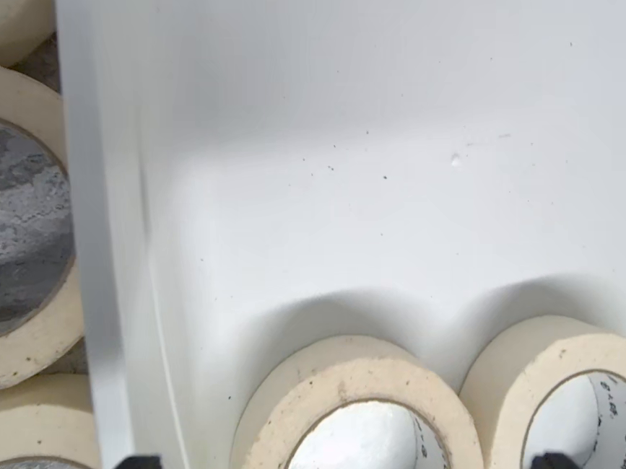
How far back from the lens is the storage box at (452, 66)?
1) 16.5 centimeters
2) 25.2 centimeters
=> 2)
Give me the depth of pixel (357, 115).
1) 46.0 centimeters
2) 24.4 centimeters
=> 2)
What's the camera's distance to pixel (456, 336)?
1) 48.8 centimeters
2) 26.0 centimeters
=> 2)
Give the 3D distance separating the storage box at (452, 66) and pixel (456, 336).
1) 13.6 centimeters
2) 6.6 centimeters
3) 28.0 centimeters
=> 1)
